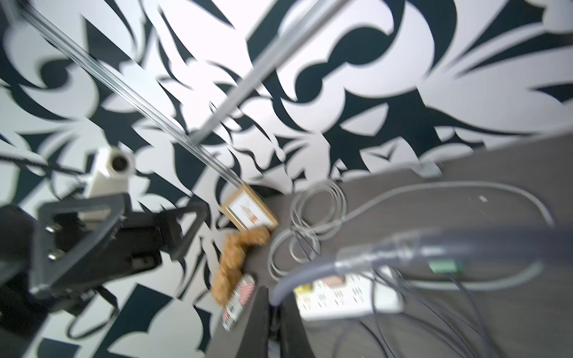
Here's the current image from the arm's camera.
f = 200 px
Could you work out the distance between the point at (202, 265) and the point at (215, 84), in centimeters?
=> Straight-line distance, the point at (202, 265) to the point at (215, 84): 60.4 cm.
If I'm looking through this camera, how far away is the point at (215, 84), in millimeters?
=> The point at (215, 84) is at a depth of 551 mm.
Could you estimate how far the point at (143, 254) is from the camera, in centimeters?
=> Relative to the camera, the point at (143, 254) sits at a depth of 23.4 cm.
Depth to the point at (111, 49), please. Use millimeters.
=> Along the camera's viewing axis, the point at (111, 49) is 579 mm out.
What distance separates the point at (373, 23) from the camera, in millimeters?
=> From where the picture was taken, the point at (373, 23) is about 342 mm away.
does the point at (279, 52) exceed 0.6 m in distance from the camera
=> no
